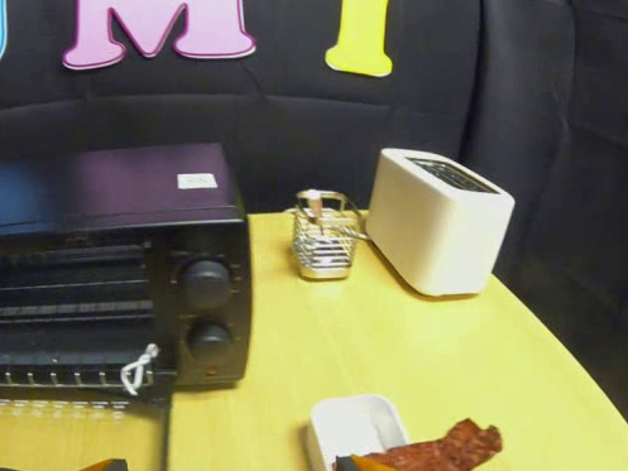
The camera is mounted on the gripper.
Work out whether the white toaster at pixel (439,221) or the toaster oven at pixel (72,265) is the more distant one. the white toaster
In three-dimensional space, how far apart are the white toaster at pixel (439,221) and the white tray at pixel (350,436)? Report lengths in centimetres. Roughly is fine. 32 centimetres
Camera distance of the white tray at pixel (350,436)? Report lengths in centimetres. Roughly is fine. 30 centimetres
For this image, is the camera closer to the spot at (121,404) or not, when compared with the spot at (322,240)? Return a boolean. true
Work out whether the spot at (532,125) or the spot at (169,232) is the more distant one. the spot at (532,125)
